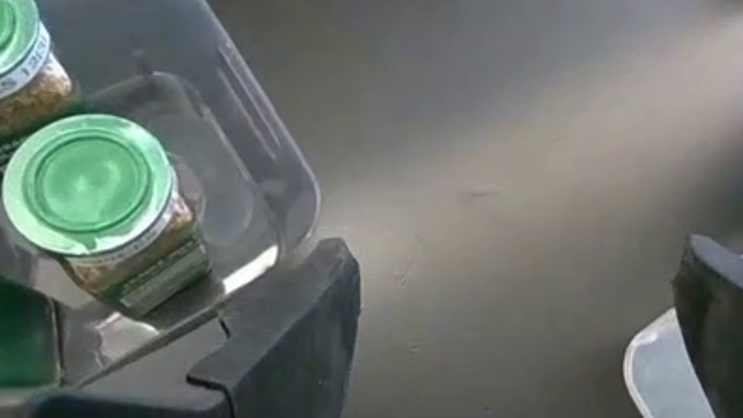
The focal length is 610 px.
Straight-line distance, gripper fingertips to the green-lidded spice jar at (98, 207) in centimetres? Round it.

13 cm

